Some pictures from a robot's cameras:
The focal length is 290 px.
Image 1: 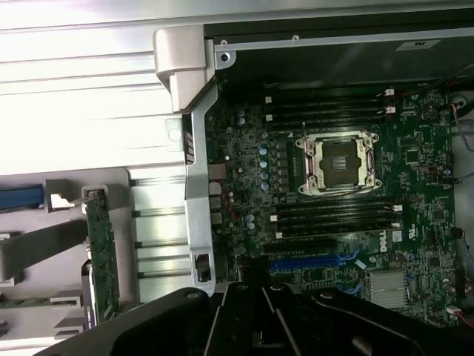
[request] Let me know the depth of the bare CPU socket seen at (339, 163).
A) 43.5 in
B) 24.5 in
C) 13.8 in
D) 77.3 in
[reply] C
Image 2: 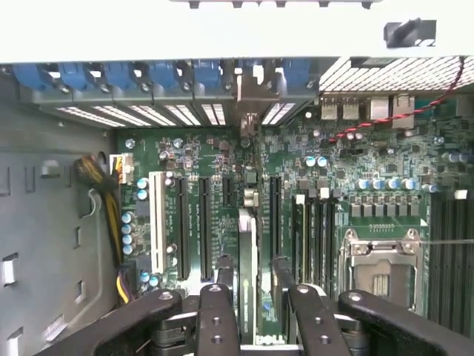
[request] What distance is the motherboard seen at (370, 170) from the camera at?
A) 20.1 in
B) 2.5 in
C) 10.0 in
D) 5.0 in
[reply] C
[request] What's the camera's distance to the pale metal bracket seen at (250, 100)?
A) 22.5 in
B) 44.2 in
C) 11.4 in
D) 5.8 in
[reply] D
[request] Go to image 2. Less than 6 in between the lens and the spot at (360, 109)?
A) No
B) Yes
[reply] A
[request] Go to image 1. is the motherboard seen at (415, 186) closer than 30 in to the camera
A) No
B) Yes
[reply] B
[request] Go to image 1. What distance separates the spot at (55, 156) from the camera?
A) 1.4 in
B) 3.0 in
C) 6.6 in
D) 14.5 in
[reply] D
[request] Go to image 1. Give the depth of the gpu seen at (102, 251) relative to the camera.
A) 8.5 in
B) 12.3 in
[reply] B
